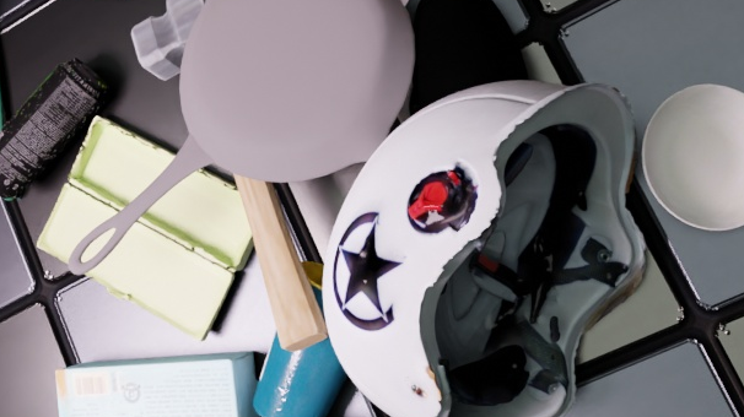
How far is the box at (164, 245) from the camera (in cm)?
98.4
